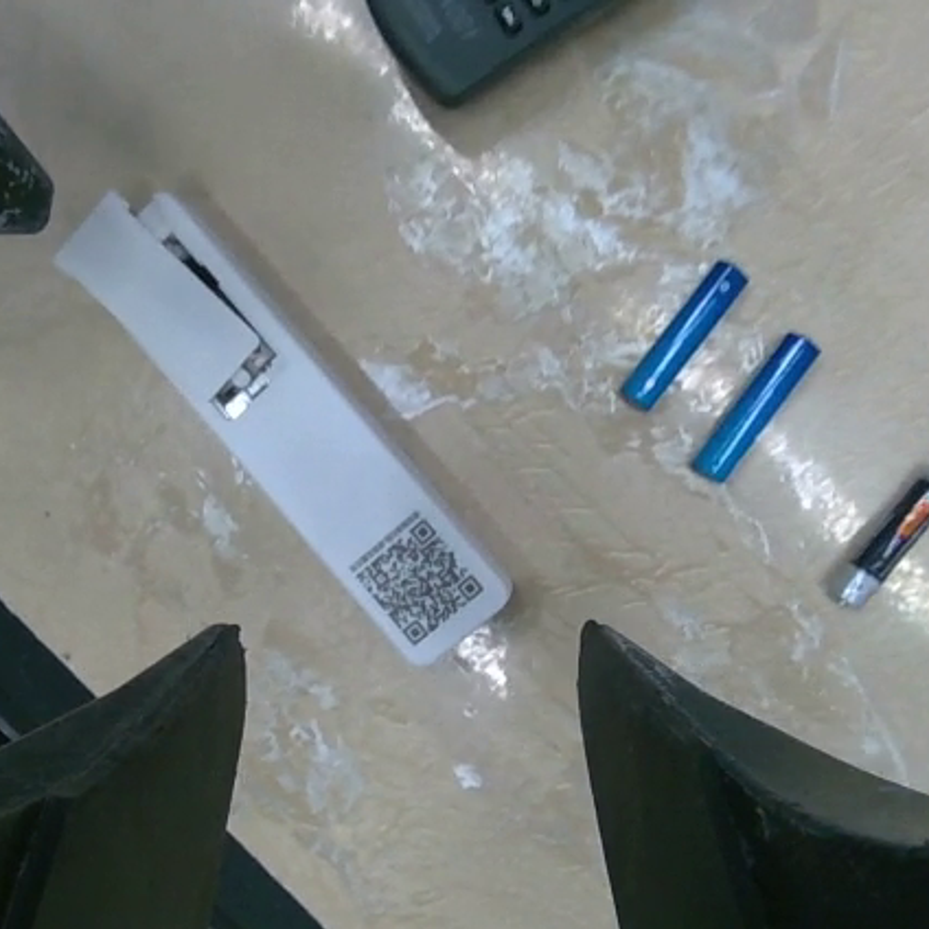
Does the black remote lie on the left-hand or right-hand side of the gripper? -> right
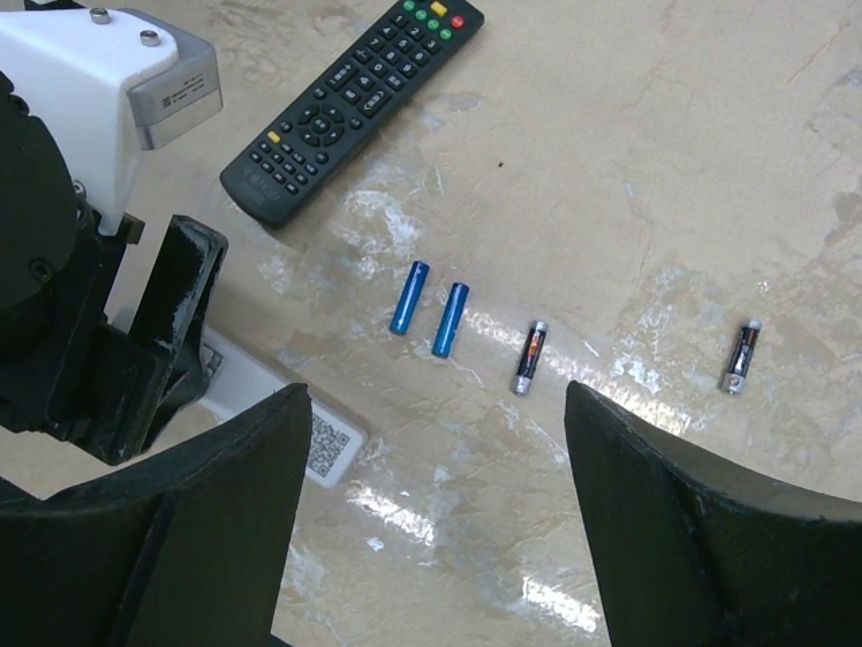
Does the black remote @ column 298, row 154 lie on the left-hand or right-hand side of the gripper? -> left
